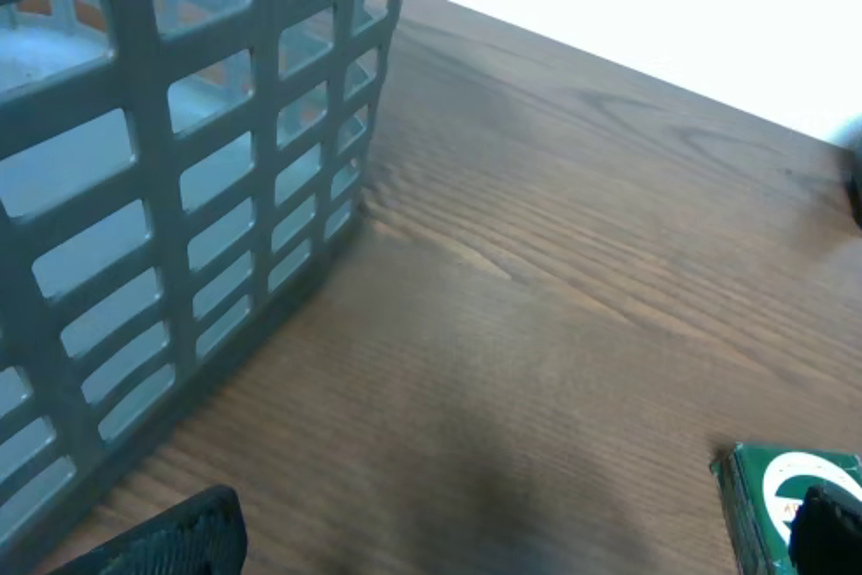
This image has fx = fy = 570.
offset fingertips→the basket at (x=163, y=120), gripper frame, all three axes
[inches] 2.9in left, 2.2in up, 2.1in forward
i need the depth for the green box at (x=766, y=474)
[inches] about 9.7in
Identify whether the green box at (x=766, y=474) is left or right of the gripper in the image. right
